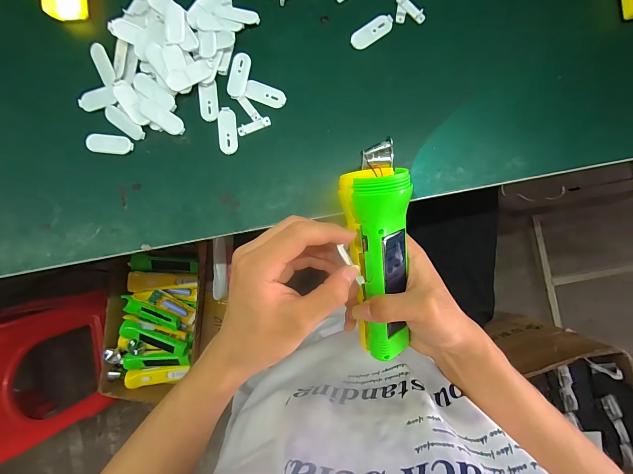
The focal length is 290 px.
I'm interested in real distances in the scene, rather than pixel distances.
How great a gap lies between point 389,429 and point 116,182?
362 mm

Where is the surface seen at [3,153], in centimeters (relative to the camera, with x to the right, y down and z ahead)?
(-35.8, -9.6, 33.0)

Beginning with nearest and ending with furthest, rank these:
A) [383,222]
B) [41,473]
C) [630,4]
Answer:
[383,222]
[630,4]
[41,473]

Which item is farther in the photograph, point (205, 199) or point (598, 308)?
point (598, 308)

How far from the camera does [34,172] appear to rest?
1.077 feet

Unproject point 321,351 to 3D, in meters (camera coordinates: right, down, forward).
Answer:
(0.006, 0.145, 0.367)

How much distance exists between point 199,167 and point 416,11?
29.1 centimetres

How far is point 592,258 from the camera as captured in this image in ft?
3.347

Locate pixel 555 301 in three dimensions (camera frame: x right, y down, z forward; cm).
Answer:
(79.8, 21.7, 96.2)

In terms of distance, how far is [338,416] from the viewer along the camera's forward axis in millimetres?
242

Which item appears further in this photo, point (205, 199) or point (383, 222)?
point (205, 199)

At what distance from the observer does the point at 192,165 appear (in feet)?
1.051

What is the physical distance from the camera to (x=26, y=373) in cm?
102.8

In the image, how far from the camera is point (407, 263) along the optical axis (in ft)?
0.793

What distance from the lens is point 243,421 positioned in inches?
12.06

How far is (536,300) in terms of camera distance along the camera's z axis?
100.7 centimetres

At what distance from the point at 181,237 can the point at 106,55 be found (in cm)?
21.8

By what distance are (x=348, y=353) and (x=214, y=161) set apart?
0.274m

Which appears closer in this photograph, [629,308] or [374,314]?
[374,314]

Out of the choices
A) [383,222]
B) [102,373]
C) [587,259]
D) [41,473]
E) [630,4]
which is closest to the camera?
[383,222]

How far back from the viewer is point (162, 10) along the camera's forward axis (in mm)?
313

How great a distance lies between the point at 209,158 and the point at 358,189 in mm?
193

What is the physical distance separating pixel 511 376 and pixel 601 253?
43.95 inches
